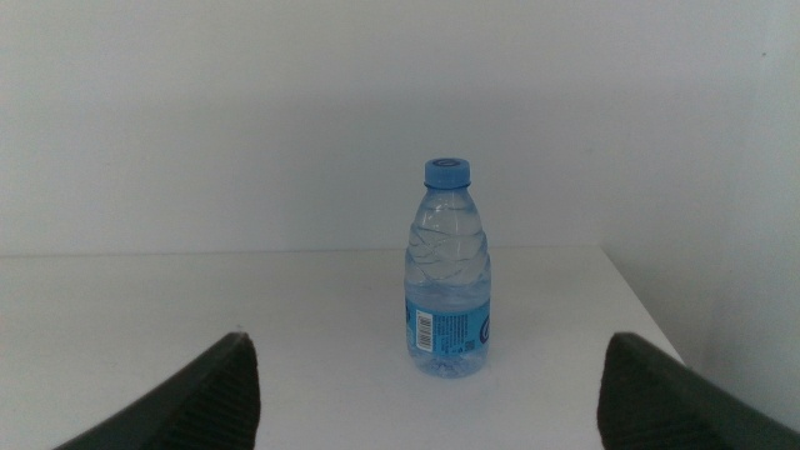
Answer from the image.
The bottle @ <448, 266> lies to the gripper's right.
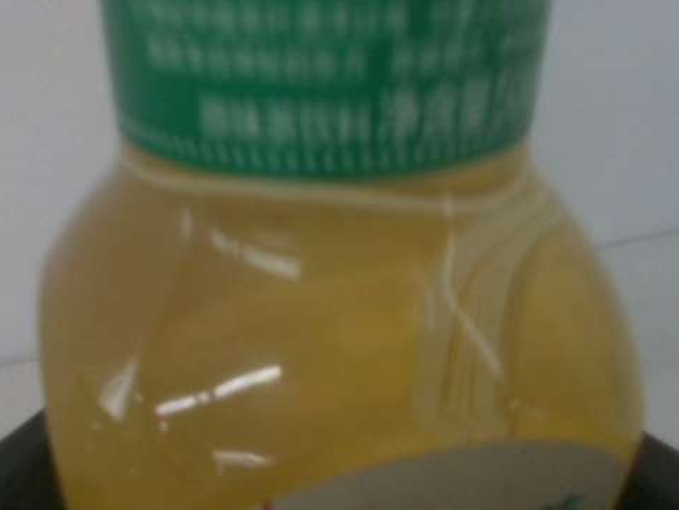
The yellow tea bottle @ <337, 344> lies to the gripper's right.
